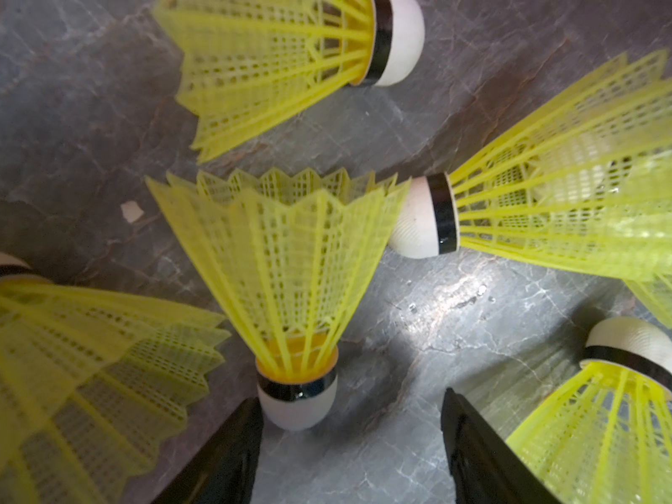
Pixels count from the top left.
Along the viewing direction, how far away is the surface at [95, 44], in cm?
Roughly 10.2 cm.
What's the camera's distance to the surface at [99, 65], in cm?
About 10.2 cm from the camera.
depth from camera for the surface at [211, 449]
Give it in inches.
I'd estimate 2.9 in.
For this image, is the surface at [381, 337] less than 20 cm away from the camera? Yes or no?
Yes.
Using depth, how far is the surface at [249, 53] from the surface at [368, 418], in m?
0.120 m or so.
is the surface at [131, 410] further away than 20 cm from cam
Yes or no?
No.
